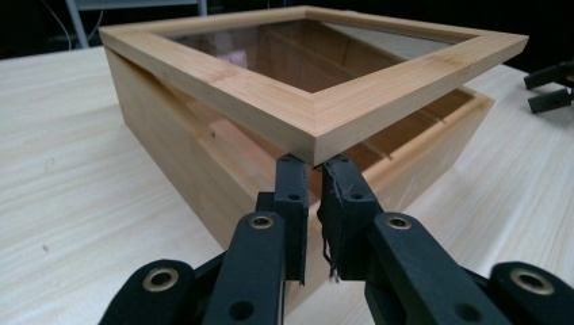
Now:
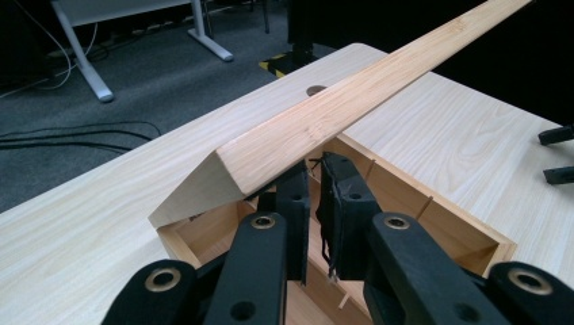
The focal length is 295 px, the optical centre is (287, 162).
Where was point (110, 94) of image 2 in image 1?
hidden
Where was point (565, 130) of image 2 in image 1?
[551, 69]
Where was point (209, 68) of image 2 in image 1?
hidden
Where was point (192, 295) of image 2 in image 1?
on the gripper
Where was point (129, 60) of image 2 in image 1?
hidden
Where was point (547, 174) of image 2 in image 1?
[532, 102]
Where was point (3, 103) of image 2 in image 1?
out of view
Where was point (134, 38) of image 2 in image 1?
hidden
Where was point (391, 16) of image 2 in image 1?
[388, 13]
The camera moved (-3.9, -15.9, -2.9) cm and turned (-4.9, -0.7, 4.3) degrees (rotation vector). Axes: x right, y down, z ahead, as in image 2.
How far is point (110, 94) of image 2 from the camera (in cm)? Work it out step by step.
In image 1: hidden, so can't triangulate
Depth by eye ≈ 146.9 cm
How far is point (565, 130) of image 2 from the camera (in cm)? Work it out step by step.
In image 1: (551, 69)
Lens distortion: small
Without the rotation = (551, 69) rotated by (4.9, 0.7, -4.3) degrees = (558, 18)
Shift in y = 18 - 130 = -112 px
Pixels from centre = 18 - 162 = -144 px
Depth = (focal length × move down - pixels from centre × move ahead) / shift = (295 × (-15.9) - (-144) × (-2.9)) / (-112) = (-4690.5 - 417.6) / (-112) = -5108.1 / (-112) = 45.6 cm
